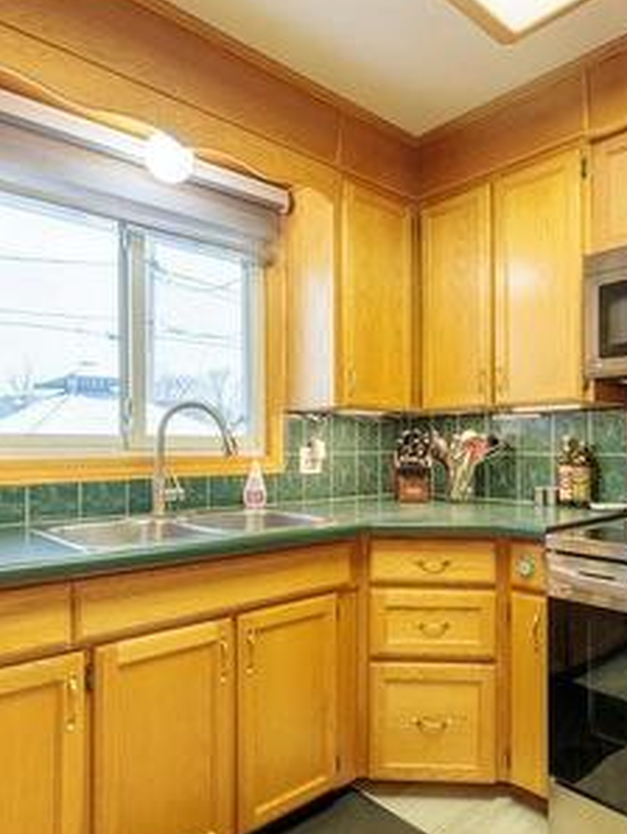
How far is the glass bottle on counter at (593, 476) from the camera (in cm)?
219.1
